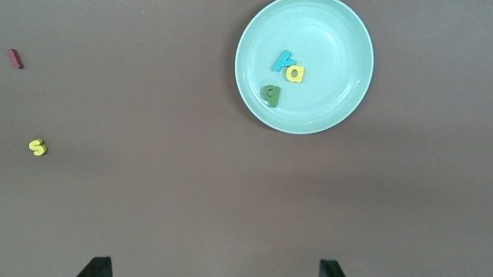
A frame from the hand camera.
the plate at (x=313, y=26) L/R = Right.
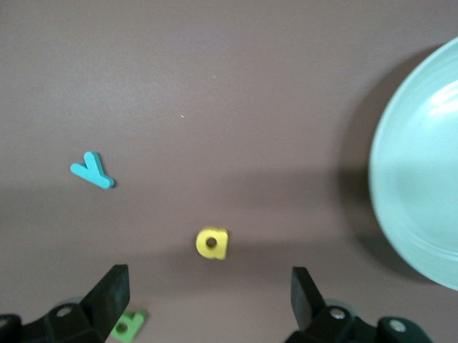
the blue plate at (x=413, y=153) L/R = Right.
